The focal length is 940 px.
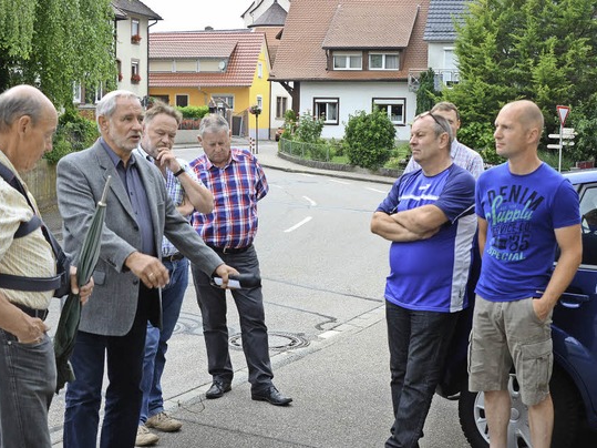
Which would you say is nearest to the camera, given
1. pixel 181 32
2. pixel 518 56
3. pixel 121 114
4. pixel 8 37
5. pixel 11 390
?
pixel 11 390

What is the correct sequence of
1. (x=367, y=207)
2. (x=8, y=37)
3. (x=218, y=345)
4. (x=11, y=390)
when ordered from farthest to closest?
(x=367, y=207)
(x=8, y=37)
(x=218, y=345)
(x=11, y=390)

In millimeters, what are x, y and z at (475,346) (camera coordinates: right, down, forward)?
(949, 655, 5031)

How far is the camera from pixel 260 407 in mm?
6569

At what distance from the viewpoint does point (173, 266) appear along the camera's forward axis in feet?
19.7

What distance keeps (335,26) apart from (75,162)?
55.9 m

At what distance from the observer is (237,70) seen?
75.5 meters

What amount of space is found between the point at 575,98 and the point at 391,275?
35601 mm

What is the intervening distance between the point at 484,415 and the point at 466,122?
115 ft

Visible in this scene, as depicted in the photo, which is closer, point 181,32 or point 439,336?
point 439,336

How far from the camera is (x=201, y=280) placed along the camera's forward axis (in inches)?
271

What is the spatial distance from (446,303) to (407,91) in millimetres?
52619

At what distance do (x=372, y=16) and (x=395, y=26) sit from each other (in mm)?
2060

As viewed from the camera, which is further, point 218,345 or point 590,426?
point 218,345

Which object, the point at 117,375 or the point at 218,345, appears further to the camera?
the point at 218,345

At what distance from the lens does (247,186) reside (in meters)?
6.89

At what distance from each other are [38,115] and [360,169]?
123 ft

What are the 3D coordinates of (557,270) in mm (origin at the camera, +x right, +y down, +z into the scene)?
(1304, 231, 4723)

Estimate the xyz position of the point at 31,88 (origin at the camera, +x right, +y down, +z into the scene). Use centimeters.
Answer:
(-102, -52, 360)

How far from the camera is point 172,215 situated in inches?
199

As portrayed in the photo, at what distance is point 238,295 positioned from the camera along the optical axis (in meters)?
6.92

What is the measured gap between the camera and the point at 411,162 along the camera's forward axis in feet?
20.8

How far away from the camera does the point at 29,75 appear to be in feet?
74.4
